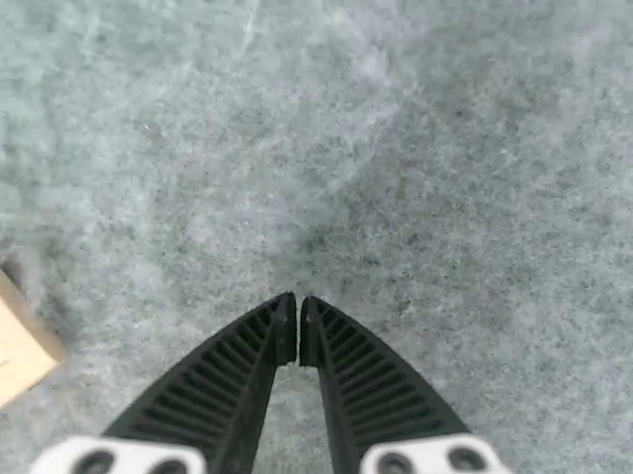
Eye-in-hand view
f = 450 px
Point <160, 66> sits 13.7 cm from the camera.
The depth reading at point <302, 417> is 14.7 cm.
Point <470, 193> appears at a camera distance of 14.4 cm.
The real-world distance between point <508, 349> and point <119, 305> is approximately 12.6 cm.
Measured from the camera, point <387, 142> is 14.1 cm away.
